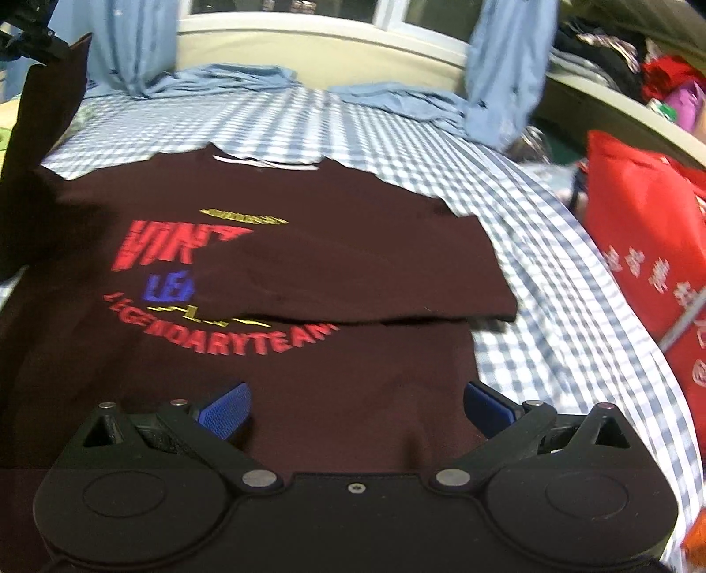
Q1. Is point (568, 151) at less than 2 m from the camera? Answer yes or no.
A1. Yes

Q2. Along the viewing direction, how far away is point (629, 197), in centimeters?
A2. Point (629, 197) sits about 39.9 cm away.

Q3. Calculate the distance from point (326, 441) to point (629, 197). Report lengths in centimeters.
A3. Somewhere around 59.0 cm.

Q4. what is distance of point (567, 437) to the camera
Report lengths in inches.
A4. That's 3.0 in.

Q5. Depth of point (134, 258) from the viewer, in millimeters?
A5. About 280 mm.

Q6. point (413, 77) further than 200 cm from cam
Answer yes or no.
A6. No

